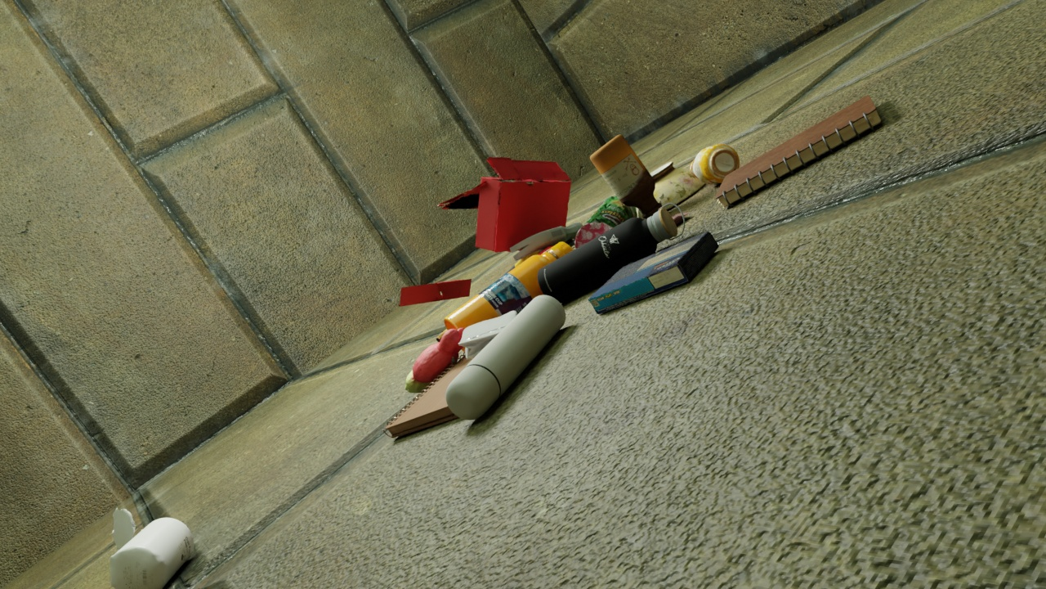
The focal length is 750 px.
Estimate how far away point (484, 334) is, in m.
1.003
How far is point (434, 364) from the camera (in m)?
1.085
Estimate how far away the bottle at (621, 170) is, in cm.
128.9
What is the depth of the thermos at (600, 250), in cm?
106.7
